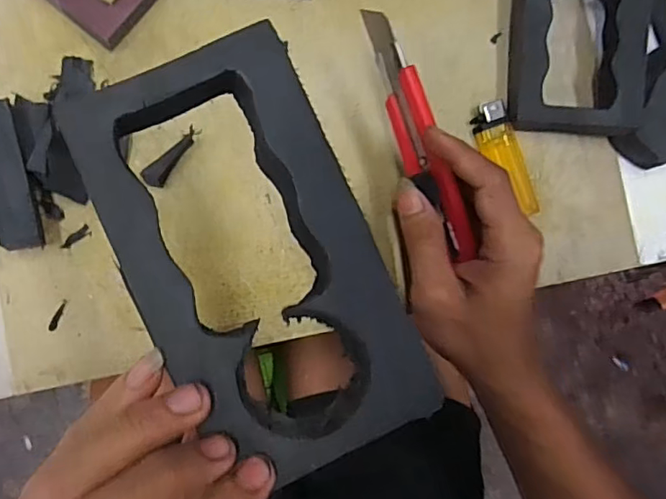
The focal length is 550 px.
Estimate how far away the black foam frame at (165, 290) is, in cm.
18.2
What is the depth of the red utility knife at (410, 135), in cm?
31.7
